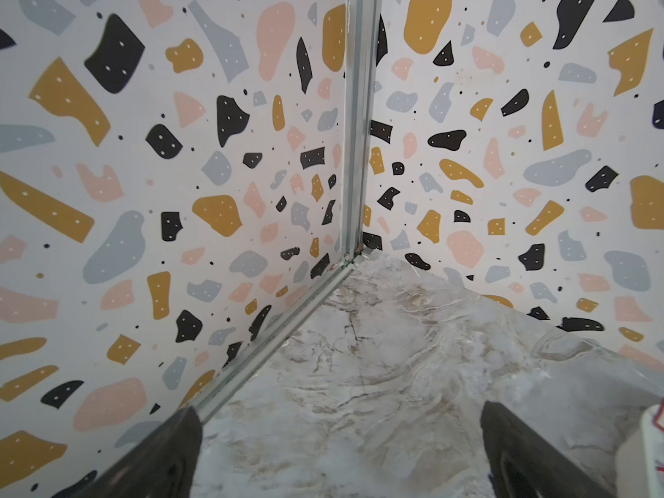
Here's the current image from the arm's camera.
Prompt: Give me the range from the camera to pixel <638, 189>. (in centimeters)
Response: 30.4cm.

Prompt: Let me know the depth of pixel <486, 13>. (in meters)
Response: 0.318m.

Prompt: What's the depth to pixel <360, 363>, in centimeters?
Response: 35.4cm.

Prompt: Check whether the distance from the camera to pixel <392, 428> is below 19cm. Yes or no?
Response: No.

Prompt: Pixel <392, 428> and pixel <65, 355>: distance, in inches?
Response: 12.1in.

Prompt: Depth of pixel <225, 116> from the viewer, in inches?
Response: 11.5in.

